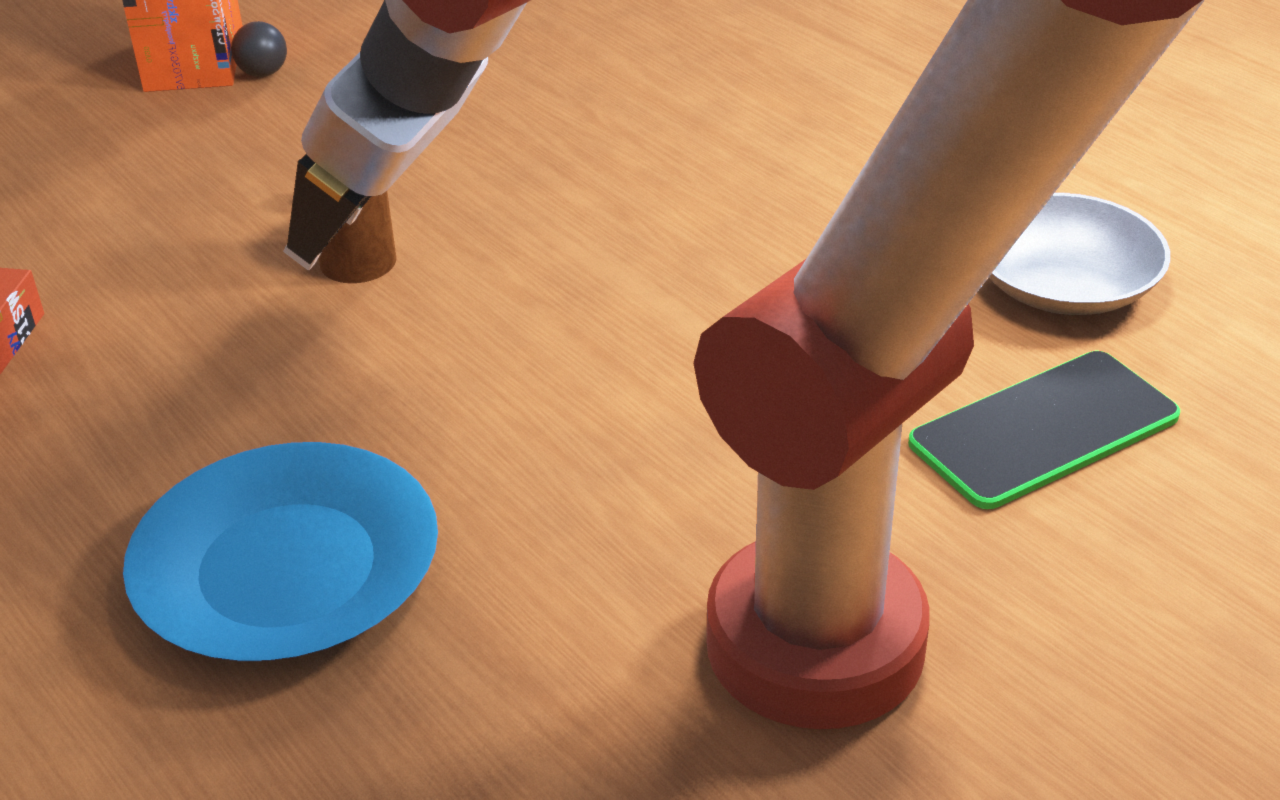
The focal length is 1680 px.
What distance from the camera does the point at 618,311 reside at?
1075mm

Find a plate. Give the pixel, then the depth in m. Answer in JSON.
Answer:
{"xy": [280, 551], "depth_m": 0.906}

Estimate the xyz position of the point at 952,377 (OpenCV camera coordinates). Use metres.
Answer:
(0.137, -0.010, 0.738)

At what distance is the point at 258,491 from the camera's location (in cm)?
93.6

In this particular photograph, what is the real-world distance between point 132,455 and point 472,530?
214 millimetres

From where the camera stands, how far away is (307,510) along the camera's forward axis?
931mm

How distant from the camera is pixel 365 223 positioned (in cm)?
108.0

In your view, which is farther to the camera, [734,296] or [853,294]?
[734,296]

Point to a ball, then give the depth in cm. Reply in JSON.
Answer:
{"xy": [259, 49], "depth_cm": 129.7}

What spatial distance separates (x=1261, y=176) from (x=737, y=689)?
0.614 m

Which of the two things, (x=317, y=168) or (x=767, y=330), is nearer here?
(x=767, y=330)

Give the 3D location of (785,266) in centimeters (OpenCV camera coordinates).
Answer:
(9.6, -8.8, 111.0)

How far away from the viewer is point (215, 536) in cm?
91.6

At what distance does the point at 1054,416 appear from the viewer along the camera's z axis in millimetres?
973

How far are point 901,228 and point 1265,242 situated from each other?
595 mm

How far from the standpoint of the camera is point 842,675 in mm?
789

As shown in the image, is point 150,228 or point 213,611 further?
point 150,228

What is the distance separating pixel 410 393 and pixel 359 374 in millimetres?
39

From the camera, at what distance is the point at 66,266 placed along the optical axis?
3.701 feet
